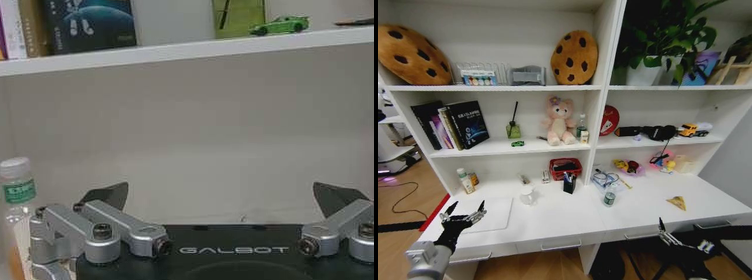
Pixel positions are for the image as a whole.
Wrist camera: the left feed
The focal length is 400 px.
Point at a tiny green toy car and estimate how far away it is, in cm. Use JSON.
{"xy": [279, 26], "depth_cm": 54.4}
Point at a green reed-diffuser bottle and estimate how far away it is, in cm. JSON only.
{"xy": [239, 5], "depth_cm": 67.4}
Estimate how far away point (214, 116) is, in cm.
74.3
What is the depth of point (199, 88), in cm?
73.5
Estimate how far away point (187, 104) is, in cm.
74.0
